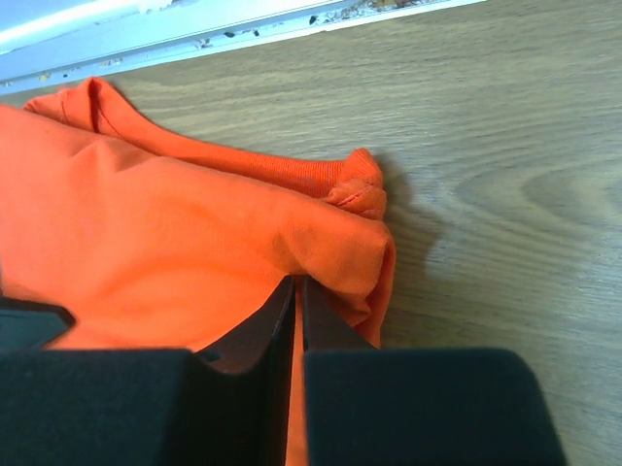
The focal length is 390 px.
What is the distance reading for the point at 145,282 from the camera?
18.7cm

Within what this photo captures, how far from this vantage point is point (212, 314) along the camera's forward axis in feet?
0.566

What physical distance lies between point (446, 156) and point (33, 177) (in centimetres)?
20.7

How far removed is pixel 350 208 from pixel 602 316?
84 millimetres

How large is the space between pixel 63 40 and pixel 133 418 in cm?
31.7

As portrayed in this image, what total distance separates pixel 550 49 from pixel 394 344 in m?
0.111

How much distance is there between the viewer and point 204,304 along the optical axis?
0.569ft

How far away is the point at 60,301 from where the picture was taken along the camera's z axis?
22.1 centimetres

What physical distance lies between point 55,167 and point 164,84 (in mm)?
70

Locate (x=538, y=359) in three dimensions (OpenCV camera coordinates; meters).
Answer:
(0.072, 0.040, 0.122)

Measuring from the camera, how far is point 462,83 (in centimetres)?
12.9

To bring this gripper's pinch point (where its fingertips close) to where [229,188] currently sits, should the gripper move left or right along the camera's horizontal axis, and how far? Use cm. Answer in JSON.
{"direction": "left", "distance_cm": 2.8}

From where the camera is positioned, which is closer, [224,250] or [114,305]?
[224,250]

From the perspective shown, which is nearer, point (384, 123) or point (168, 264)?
point (384, 123)

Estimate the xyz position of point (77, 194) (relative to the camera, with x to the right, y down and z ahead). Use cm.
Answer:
(-11.9, -2.1, 19.1)

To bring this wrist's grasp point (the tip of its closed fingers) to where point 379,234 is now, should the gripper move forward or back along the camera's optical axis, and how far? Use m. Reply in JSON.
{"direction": "back", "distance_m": 0.023}

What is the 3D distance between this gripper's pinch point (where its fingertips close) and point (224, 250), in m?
0.036

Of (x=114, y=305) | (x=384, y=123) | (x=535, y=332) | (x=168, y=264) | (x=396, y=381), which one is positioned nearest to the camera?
(x=396, y=381)

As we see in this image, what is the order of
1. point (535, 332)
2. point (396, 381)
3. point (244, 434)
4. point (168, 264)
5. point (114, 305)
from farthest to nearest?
1. point (114, 305)
2. point (168, 264)
3. point (535, 332)
4. point (244, 434)
5. point (396, 381)

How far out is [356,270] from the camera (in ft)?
0.425

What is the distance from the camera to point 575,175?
11.4cm

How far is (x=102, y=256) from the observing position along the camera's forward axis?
0.634 ft

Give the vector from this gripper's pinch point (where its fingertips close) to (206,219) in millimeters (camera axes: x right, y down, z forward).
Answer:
(-39, -26, 11)

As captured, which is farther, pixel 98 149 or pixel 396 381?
pixel 98 149

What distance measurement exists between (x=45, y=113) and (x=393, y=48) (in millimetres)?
201

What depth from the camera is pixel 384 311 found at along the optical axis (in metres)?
0.140

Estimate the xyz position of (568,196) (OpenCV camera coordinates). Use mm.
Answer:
(78, -12, 116)
